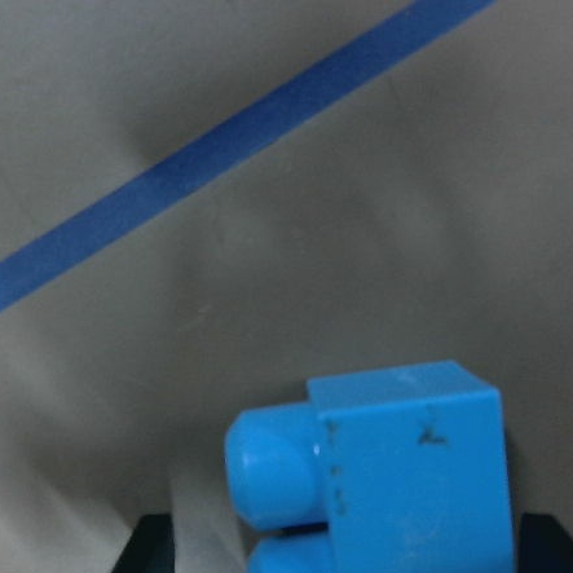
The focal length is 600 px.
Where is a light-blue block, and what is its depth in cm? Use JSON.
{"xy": [392, 455], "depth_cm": 12.0}
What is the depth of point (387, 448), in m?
0.120
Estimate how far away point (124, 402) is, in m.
0.148
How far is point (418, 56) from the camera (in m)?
0.142
